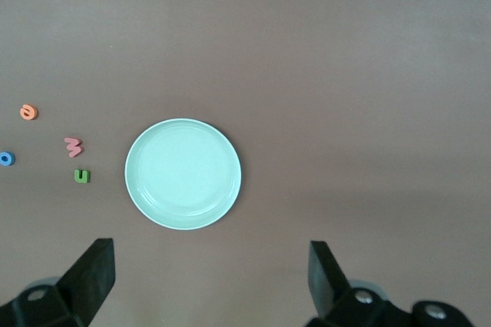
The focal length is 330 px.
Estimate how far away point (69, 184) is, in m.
0.600
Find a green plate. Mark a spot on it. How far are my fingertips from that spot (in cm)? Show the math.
Where the fingertips would meet: pixel (214, 248), depth ≈ 16.4 cm
Green plate: pixel (183, 173), depth ≈ 58.7 cm
Ahead = object depth - fingertip depth = 58.7 - 16.4 = 42.3 cm
Right of the fingertips ≈ -8.3 cm
Down from the fingertips ≈ 2.2 cm
Total distance = √(ahead² + right² + down²) = √(42.3² + (-8.3)² + 2.2²) = 43.2 cm
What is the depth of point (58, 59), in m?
0.561
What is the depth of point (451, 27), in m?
0.541
